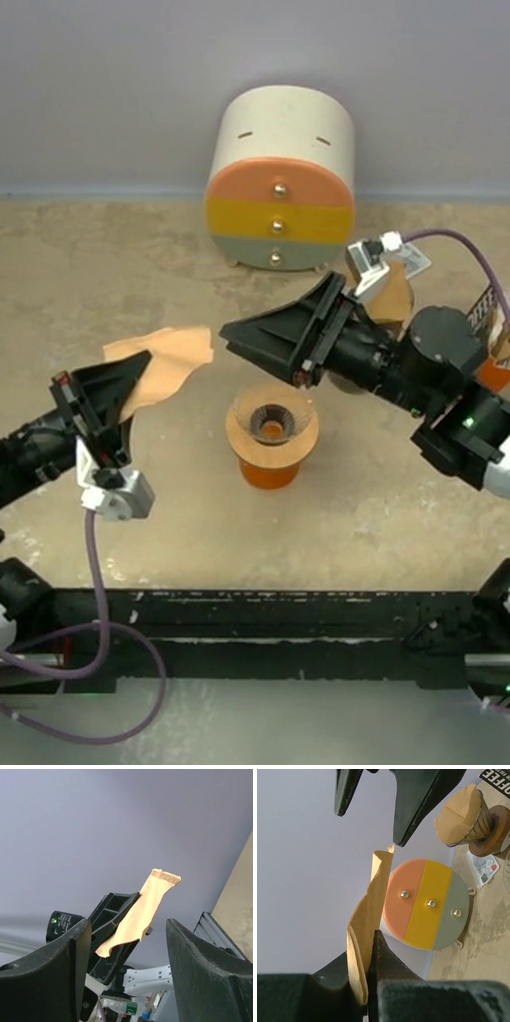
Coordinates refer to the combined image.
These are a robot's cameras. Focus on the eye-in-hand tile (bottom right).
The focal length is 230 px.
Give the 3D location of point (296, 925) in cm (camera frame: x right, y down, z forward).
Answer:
(-25.5, 8.7, 66.1)

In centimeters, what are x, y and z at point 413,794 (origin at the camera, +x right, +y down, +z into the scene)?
(2.4, -8.0, 18.1)

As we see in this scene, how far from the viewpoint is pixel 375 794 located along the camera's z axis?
80.3 cm

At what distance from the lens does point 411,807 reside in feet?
0.585

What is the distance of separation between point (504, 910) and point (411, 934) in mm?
222

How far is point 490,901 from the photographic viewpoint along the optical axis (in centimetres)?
56.8

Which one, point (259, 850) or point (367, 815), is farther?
point (367, 815)

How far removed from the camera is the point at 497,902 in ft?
1.782

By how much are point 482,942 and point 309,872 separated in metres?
0.523

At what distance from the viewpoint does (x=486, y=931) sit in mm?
547

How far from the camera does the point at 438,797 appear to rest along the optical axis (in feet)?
0.567

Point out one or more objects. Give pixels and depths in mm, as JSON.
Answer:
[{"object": "wooden stand", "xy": [501, 828], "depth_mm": 391}]

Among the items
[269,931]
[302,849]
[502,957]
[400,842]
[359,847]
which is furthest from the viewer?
[359,847]

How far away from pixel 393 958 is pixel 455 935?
53.6 cm

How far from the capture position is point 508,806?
0.622 metres

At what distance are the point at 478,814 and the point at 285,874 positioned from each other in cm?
54.2

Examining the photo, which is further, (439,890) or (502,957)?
(439,890)

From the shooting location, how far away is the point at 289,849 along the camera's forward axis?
0.683 metres
